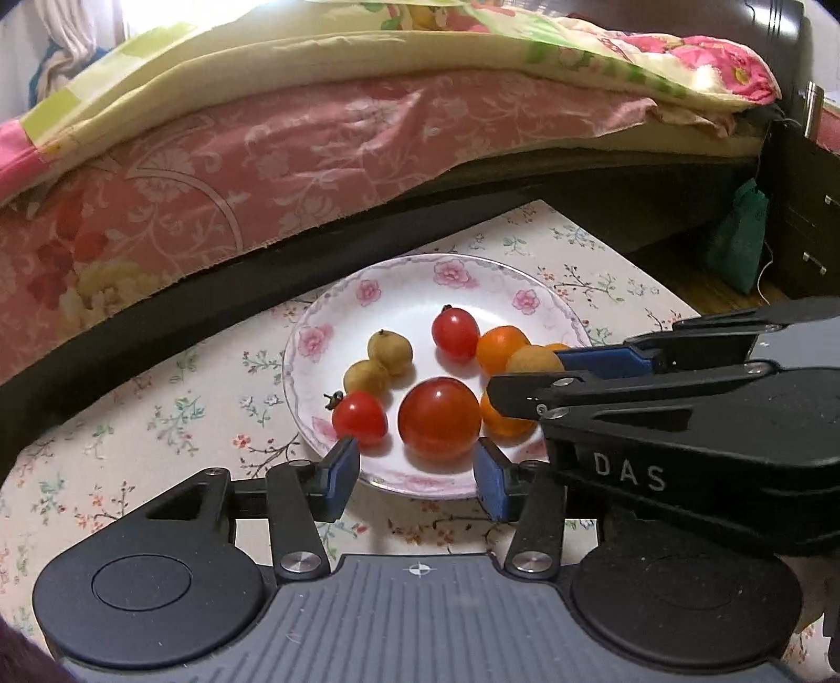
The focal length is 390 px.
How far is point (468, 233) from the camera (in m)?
0.358
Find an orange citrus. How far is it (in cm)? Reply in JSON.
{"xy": [497, 344], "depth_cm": 22.1}
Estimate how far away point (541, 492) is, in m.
0.089
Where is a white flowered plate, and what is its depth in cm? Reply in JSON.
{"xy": [398, 295], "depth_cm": 28.5}
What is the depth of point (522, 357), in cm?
16.8
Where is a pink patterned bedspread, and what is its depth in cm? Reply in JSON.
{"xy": [231, 178], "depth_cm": 23.7}
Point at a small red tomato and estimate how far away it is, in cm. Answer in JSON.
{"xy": [456, 333], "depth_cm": 23.9}
